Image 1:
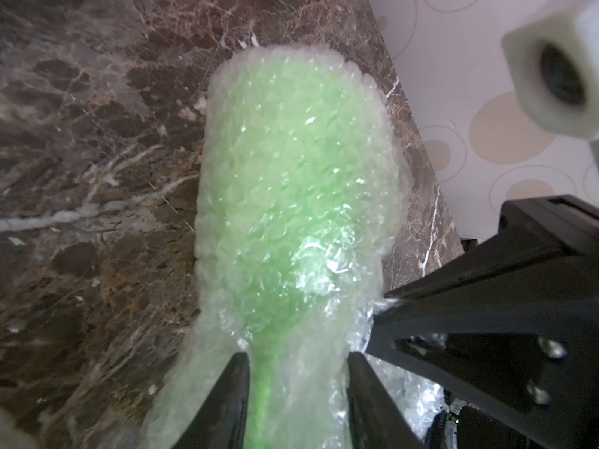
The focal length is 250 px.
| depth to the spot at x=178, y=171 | 147 millimeters |
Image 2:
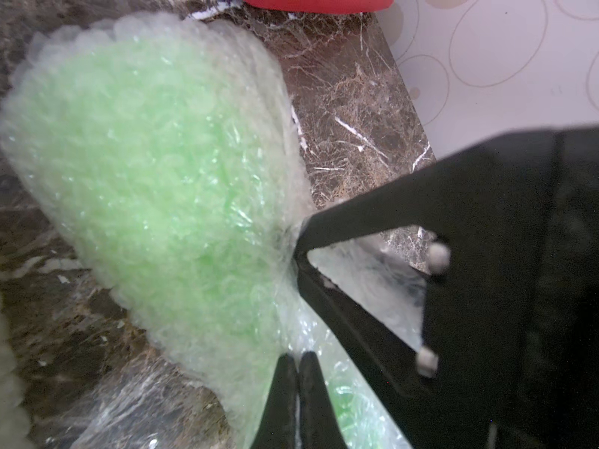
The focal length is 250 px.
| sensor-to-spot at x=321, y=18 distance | 277 millimeters |
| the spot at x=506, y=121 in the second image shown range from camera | 364 millimeters |
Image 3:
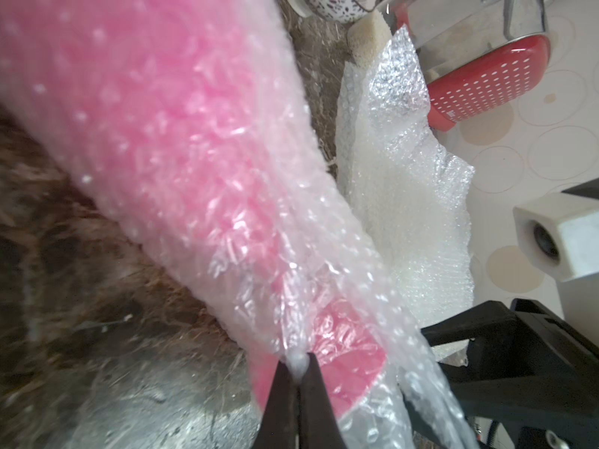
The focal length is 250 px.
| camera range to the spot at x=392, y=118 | 279 millimeters |
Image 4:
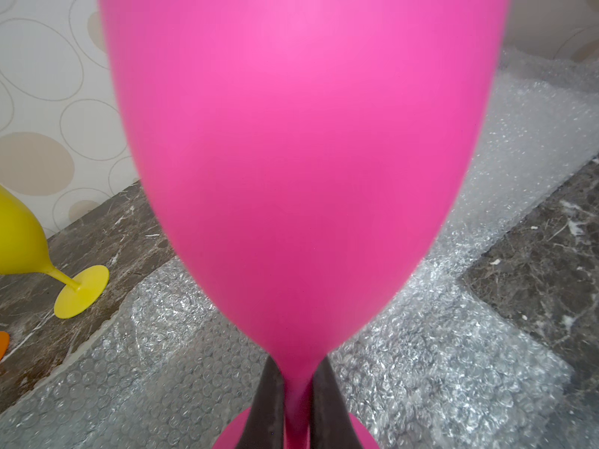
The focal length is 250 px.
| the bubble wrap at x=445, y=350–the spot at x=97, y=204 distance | 634 millimeters |
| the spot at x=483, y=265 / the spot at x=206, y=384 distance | 274 millimeters |
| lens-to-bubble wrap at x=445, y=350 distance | 200 millimeters |
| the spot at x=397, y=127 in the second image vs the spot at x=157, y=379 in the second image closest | the spot at x=157, y=379 in the second image |
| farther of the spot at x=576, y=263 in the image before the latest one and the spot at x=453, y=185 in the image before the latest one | the spot at x=453, y=185 in the image before the latest one |
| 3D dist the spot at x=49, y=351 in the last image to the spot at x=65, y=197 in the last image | 310 millimeters |
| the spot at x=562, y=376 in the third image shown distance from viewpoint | 122 millimeters |
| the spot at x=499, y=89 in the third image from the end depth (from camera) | 355 millimeters |
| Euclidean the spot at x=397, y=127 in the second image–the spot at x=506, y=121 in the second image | 175 millimeters |
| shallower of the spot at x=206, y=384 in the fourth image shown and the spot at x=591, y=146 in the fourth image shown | the spot at x=206, y=384 in the fourth image shown |
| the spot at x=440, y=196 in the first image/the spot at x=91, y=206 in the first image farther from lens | the spot at x=440, y=196 in the first image |
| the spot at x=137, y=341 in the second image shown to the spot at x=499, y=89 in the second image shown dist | 488 millimeters |
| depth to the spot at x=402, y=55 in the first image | 410 millimeters |
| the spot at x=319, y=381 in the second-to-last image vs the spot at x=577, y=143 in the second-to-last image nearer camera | the spot at x=319, y=381 in the second-to-last image |
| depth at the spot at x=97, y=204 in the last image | 515 millimeters |
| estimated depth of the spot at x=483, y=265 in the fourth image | 236 millimeters |
